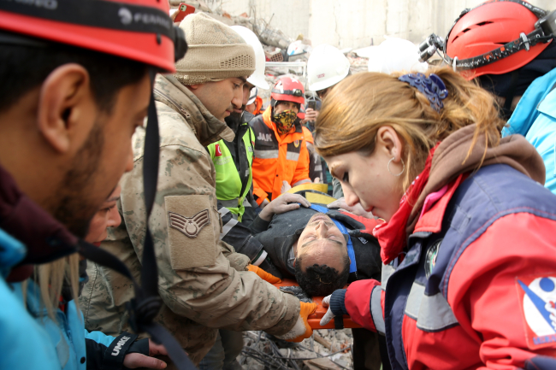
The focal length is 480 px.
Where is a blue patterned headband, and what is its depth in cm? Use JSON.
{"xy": [428, 88], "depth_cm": 96.5}
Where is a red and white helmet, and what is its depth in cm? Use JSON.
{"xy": [288, 90], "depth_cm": 281.0}
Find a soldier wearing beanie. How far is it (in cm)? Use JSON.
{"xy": [191, 211], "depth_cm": 109.4}
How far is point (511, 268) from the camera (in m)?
0.745
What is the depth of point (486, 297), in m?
0.762
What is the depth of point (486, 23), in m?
1.418
